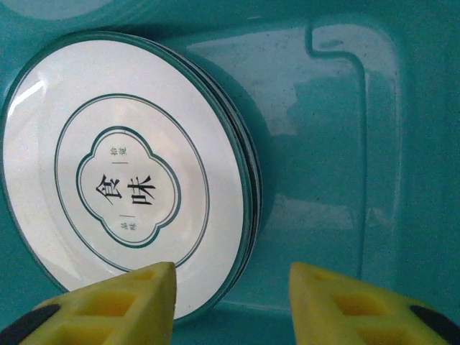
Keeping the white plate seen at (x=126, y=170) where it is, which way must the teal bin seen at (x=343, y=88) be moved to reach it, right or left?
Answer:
left
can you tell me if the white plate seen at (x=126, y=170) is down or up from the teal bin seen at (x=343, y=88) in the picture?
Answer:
down
